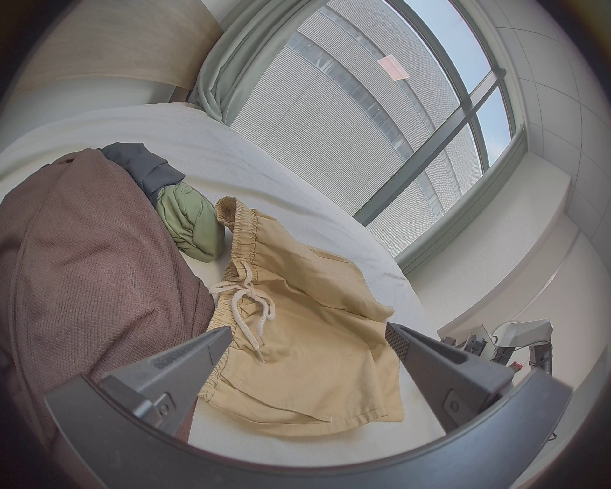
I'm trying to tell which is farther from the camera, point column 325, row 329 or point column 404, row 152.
Point column 404, row 152.
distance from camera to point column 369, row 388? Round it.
About 22 centimeters.
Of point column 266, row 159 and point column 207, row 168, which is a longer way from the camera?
Point column 266, row 159.
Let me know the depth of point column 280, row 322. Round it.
About 22 centimeters.
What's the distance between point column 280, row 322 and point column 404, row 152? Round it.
About 160 centimeters.
